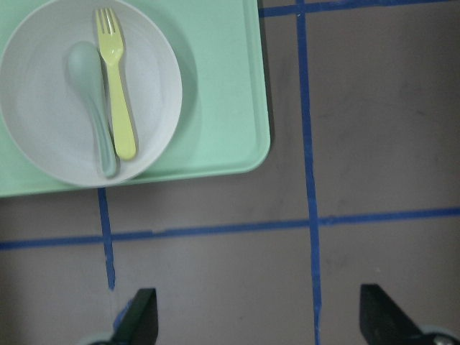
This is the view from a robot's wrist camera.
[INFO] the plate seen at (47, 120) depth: 38.0 centimeters
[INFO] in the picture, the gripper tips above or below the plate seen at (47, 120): below
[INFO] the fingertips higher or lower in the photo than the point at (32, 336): higher
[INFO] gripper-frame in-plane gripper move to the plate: 22.5 centimeters to the left, 9.5 centimeters up
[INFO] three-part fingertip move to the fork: 14.6 centimeters to the left, 17.7 centimeters up, 22.2 centimeters forward
